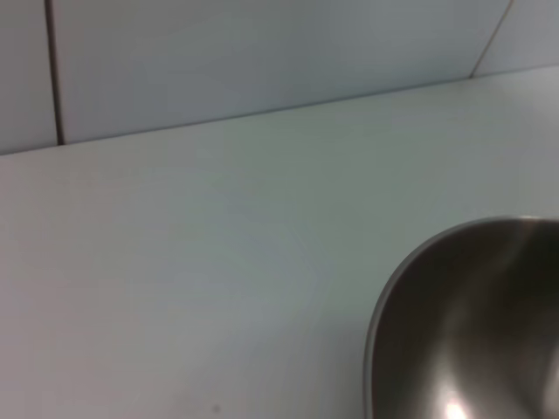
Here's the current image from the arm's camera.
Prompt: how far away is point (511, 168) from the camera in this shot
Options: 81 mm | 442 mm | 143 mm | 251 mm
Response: 442 mm

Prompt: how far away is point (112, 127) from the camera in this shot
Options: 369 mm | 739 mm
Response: 369 mm

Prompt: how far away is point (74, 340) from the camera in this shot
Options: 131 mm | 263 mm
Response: 263 mm

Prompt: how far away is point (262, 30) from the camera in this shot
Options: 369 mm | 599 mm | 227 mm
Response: 369 mm

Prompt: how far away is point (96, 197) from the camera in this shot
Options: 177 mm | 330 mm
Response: 330 mm

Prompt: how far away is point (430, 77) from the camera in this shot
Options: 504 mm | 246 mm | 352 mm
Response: 504 mm

